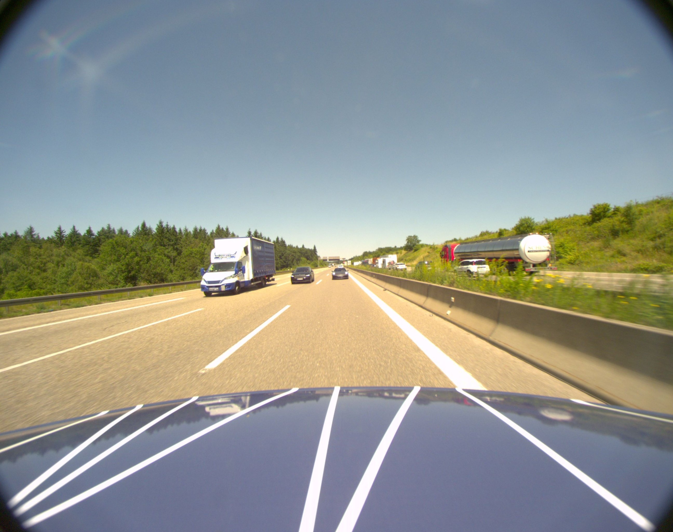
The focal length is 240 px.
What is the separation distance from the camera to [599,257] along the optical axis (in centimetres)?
2398

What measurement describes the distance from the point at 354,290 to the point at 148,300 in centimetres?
1338

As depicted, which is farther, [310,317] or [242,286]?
[242,286]

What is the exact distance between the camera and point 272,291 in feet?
55.7

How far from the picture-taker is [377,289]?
15.6 m

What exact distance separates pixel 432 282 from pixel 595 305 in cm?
524

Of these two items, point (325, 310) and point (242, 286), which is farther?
point (242, 286)

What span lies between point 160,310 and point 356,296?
9181 millimetres

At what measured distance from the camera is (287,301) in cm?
1175

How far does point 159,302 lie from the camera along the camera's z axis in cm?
1352

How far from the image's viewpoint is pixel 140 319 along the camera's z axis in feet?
28.0

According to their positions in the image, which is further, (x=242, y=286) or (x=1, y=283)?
(x=1, y=283)

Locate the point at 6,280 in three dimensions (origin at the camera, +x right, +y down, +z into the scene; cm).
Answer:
(-6937, 256, 4947)

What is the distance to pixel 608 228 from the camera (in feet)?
87.1

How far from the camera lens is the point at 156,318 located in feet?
28.8

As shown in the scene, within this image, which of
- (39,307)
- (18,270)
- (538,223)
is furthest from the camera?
(18,270)

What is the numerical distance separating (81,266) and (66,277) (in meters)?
8.01

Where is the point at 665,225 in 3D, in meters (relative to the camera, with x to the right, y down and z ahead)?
(30.32, -4.01, 21.84)

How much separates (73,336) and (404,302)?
1066cm

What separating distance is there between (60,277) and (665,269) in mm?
97362

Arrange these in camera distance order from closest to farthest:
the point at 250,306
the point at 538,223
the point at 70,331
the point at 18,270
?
1. the point at 70,331
2. the point at 250,306
3. the point at 538,223
4. the point at 18,270

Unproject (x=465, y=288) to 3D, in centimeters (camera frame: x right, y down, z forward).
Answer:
(385, 60, 715)

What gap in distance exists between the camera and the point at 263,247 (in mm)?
19508
